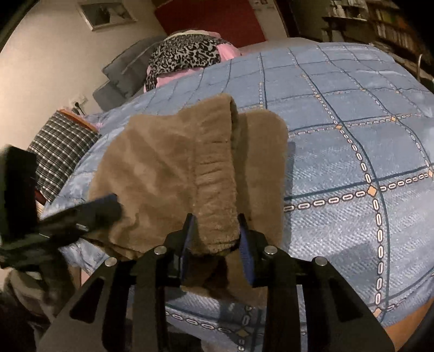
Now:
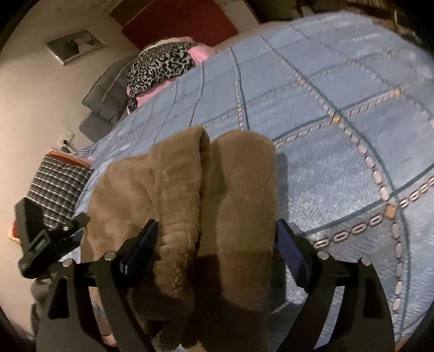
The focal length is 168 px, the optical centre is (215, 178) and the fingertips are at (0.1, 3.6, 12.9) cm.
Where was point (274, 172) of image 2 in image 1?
[286, 150]
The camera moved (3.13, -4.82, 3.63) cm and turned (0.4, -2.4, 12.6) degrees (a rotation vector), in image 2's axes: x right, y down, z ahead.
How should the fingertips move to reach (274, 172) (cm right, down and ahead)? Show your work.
Match in image 1: (286, 150)
Lens distortion: too large to triangulate
Estimated depth ≈ 13.0 cm
Right of the camera ≈ 4.8 cm
Down from the camera ≈ -0.5 cm
Offset = (right, down, depth) - fingertips = (4.8, -0.5, 13.0) - (0.1, 3.6, 12.9) = (4.7, -4.1, 0.1) cm
Would the fingertips close on that exact spot? no
